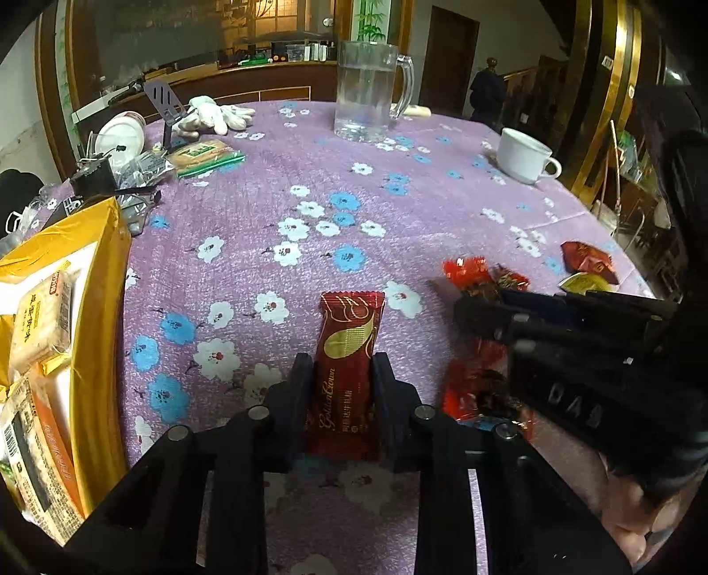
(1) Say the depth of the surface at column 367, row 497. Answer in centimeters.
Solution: 9.2
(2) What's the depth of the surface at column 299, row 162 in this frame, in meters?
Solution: 0.278
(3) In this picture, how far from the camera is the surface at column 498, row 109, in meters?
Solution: 2.214
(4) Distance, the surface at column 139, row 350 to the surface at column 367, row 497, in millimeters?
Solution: 125
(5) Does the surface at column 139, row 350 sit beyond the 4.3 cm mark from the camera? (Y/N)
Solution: Y
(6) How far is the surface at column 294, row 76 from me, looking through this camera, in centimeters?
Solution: 81.8
